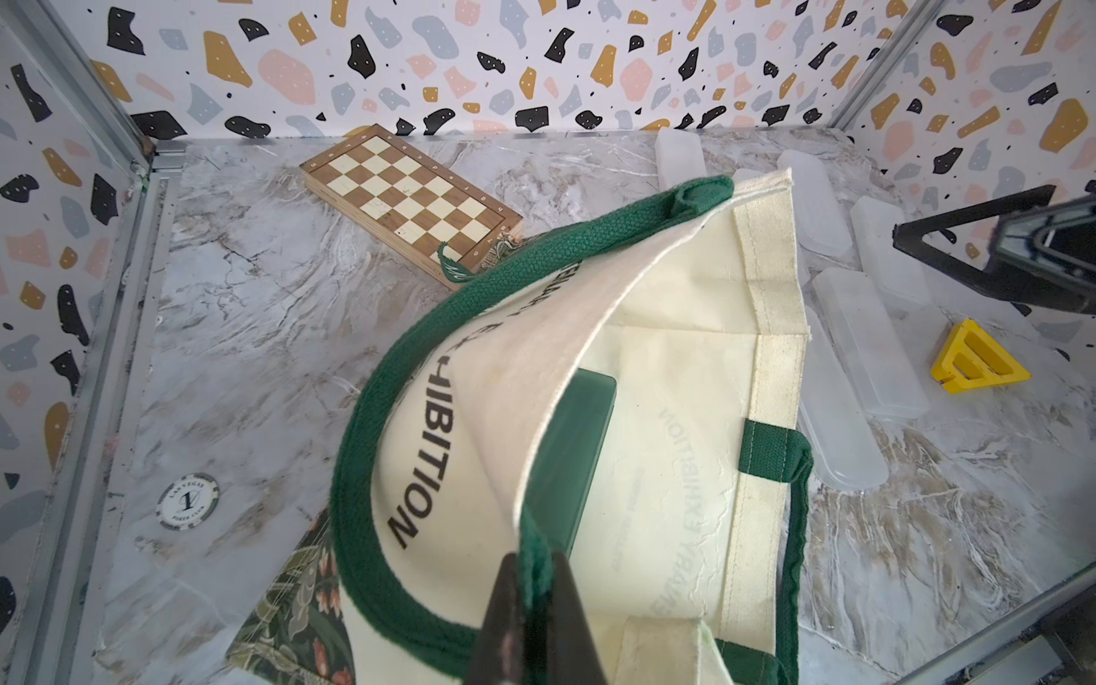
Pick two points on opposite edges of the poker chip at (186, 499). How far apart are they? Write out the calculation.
Actual size ≈ 3.9 cm
Edges: (175, 480), (201, 522)
Size in pixels = sqrt((201 - 175)^2 + (522 - 480)^2) = 49 px
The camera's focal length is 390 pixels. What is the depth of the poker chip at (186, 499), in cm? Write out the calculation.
Depth = focal length * actual size / size in pixels = 390 * 3.9 / 49 = 31.0 cm
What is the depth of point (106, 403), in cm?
33.2
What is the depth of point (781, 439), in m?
0.28
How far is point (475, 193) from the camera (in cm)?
47.1
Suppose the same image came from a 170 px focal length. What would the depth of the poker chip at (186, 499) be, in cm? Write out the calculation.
Depth = focal length * actual size / size in pixels = 170 * 3.9 / 49 = 13.5 cm
